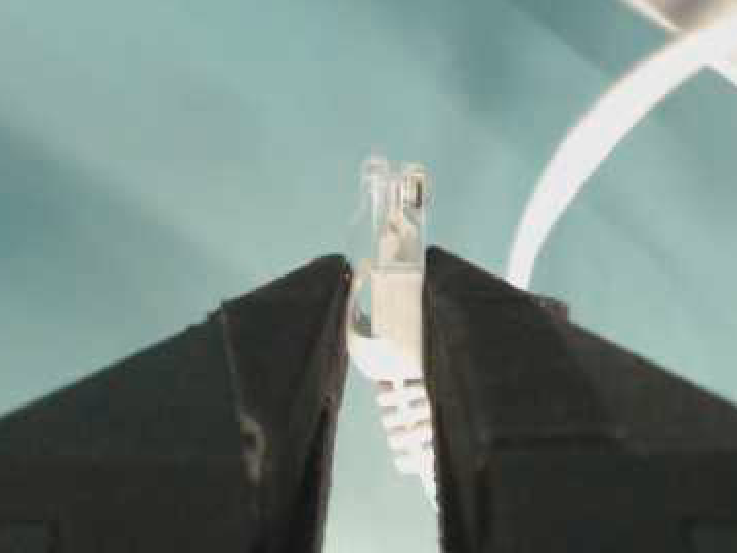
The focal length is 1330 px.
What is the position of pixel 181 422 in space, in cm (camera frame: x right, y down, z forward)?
(-1.5, 1.1, 10.5)

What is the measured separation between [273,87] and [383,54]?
0.019 meters

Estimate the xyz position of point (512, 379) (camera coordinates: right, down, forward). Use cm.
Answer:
(1.2, 0.9, 11.2)

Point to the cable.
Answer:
[607,136]

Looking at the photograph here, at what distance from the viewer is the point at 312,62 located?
0.700 ft

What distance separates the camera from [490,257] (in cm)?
21.8

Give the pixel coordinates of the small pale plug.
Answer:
(389, 248)

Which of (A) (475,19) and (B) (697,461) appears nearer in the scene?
(B) (697,461)

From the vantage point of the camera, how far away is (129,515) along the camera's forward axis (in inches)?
3.52

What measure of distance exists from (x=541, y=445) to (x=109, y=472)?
3.2cm

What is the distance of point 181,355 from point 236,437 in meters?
0.018

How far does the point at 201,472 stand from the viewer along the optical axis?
0.318ft

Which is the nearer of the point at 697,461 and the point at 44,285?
the point at 697,461

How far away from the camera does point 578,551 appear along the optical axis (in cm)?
8.5

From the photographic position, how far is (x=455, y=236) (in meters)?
0.218

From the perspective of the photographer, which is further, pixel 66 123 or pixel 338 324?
pixel 66 123

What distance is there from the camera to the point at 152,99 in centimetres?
21.7

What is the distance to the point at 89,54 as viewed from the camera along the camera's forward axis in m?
0.217

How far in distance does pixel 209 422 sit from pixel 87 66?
0.412ft
